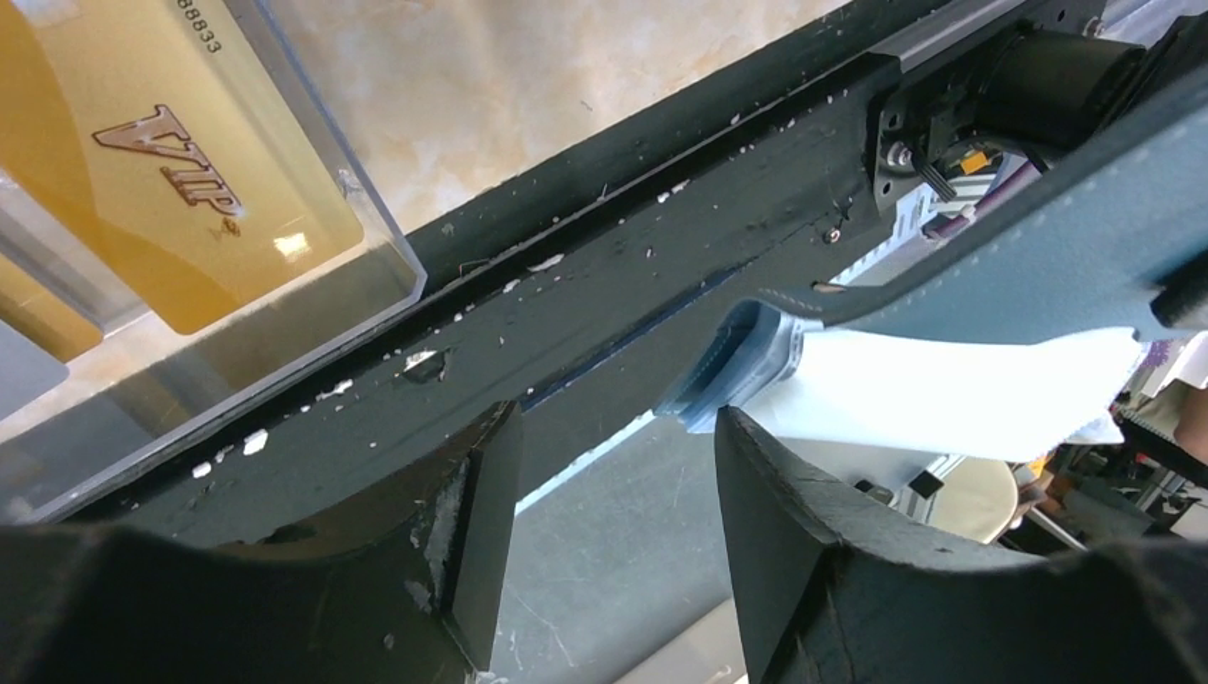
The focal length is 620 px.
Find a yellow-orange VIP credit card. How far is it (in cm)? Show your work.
Pixel: (157, 148)
Edges: (43, 205), (264, 69)
Apparent span = √((264 − 43)² + (205 − 69)²) = 259 px
Real span ≈ 5.5 cm
Distance from the camera = focal length × real span ÷ apparent span = 620 × 5.5 ÷ 259 = 13.2 cm
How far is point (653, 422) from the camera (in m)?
0.346
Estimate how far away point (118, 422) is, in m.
0.173
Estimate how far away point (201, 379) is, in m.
0.176
